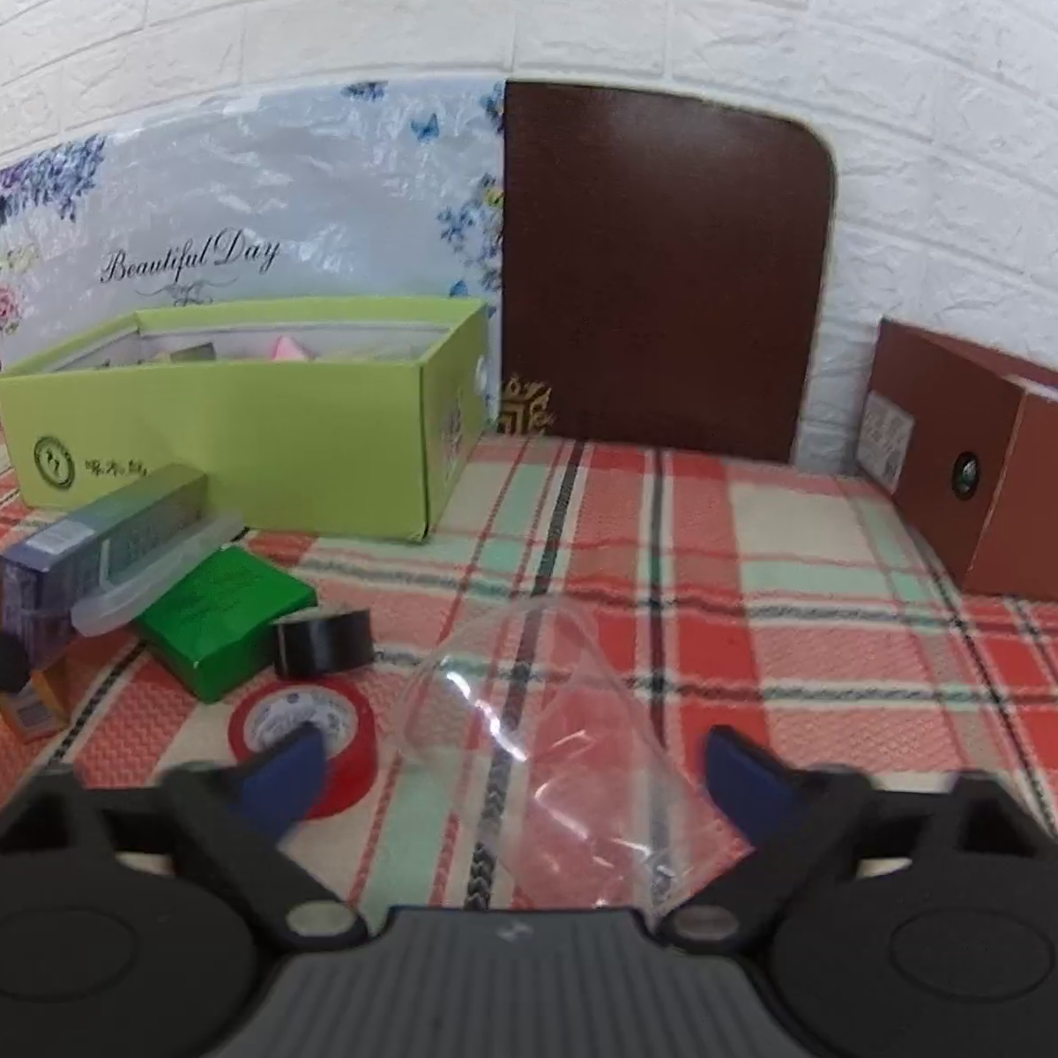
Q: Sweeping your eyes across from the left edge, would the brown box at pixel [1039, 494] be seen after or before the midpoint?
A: After
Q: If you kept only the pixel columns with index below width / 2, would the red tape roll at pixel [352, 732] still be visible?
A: Yes
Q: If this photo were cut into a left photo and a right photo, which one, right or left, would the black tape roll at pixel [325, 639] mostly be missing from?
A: Right
